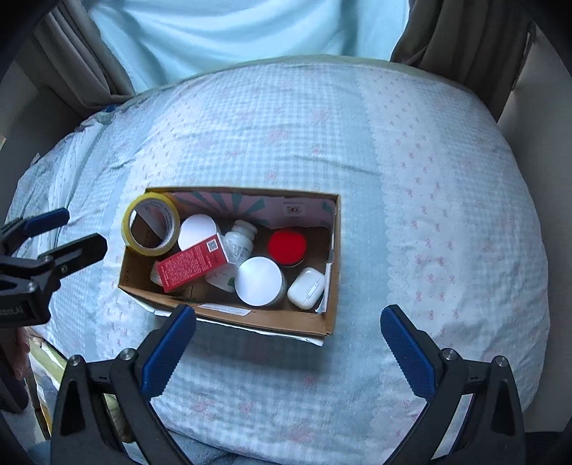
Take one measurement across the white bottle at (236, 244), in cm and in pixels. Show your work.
Actual span ≈ 10.5 cm
Edges: (218, 287), (247, 222)
Span in pixels = √((247 - 218)² + (287 - 222)²) = 71 px
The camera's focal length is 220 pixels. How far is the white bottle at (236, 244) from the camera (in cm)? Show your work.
Distance from the camera = focal length × actual span / span in pixels = 220 × 10.5 / 71 = 32.5 cm
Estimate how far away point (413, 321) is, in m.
0.281
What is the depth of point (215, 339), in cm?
31.1
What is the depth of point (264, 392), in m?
0.277
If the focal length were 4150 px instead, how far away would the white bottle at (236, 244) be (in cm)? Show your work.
Distance from the camera = focal length × actual span / span in pixels = 4150 × 10.5 / 71 = 613.7 cm
